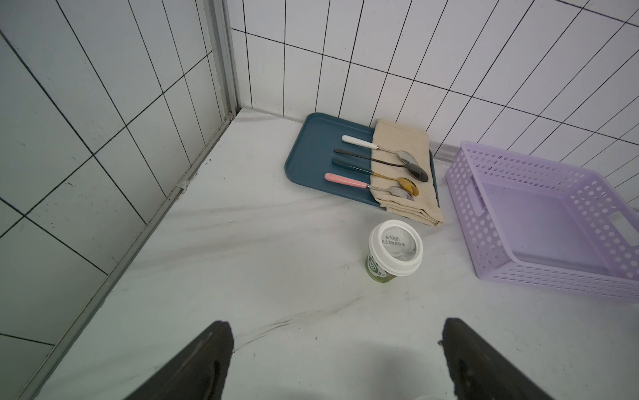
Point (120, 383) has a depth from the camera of 0.222 m.
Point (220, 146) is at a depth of 0.444 m.
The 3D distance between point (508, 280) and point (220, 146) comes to 0.561 m.
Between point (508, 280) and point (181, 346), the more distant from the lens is point (508, 280).
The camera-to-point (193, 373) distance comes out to 0.073 m.
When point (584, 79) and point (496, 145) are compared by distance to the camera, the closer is point (584, 79).
